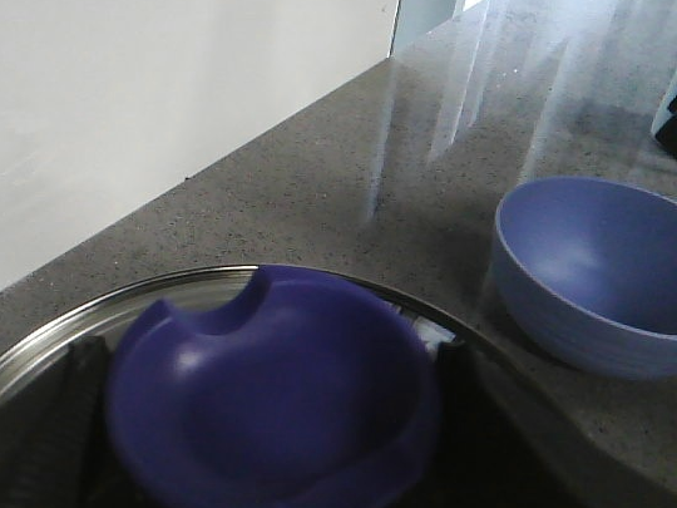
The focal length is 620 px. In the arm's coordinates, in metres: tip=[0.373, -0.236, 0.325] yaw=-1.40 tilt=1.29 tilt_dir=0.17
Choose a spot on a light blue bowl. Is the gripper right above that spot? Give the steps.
Light blue bowl: pixel (583, 257)
Going straight down, the gripper lands at: (273, 400)
Error right in the picture ≈ 0.211 m
Error up in the picture ≈ 0.236 m
Picture right, in the arm's axes = (cos(yaw), sin(yaw)) = (cos(-1.40), sin(-1.40)) = (0.170, -0.985)
Picture up, in the arm's axes = (-sin(yaw), cos(yaw)) = (0.985, 0.170)
Move = error right * picture right + error up * picture up = 0.211 * (0.170, -0.985) + 0.236 * (0.985, 0.170) = (0.268, -0.168) m
Goal = tip + move = (0.373, -0.236) + (0.268, -0.168) = (0.641, -0.404) m
Distance to move = sqrt(0.268^2 + (-0.168)^2) = 0.316 m
Lined up (within 0.02 m)? 0.316 >= 0.02, so no
